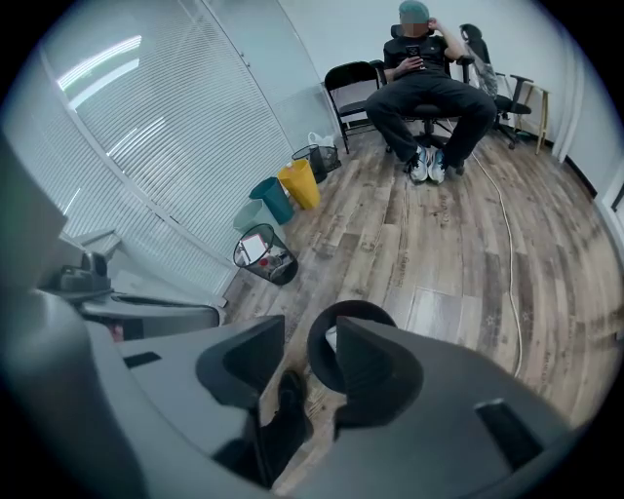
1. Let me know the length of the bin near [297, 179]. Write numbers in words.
thirty-one centimetres
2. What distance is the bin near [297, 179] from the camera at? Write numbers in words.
eighty centimetres
